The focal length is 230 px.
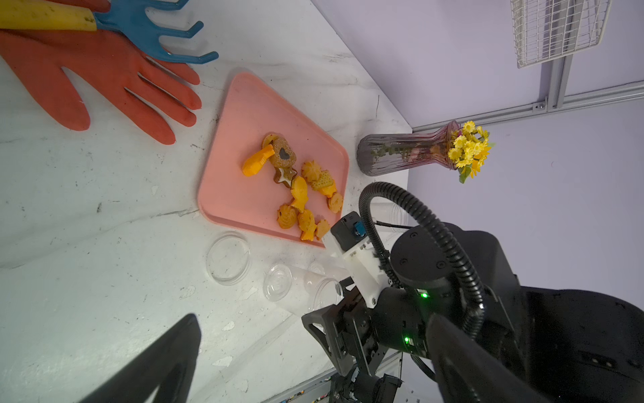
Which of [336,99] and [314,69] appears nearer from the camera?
[314,69]

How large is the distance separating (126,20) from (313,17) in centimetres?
34.7

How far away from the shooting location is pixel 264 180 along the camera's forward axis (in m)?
0.379

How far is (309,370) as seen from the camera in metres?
0.462

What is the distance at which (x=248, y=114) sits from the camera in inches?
13.99

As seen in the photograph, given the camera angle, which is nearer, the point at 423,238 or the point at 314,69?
the point at 423,238

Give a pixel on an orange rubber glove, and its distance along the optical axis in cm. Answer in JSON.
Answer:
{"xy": [104, 76], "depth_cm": 22.3}

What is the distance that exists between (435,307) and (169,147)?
0.319 meters

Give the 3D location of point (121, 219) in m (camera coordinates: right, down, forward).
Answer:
(-0.212, 0.021, 0.247)

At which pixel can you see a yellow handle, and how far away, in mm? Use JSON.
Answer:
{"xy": [50, 17], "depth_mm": 193}

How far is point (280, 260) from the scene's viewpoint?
408 mm

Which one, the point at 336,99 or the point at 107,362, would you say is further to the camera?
the point at 336,99

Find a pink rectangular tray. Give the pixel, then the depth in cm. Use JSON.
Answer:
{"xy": [244, 115], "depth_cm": 34.9}

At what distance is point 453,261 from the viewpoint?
13.6cm

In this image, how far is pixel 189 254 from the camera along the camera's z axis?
296 millimetres

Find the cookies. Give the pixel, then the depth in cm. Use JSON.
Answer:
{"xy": [300, 188], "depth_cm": 41.4}

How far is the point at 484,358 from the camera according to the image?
0.071m

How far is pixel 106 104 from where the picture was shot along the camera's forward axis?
9.30 inches

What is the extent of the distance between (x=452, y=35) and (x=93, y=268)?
73.6 centimetres

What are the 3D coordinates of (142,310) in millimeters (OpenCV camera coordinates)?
(-201, 121, 261)

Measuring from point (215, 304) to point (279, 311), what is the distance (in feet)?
0.408
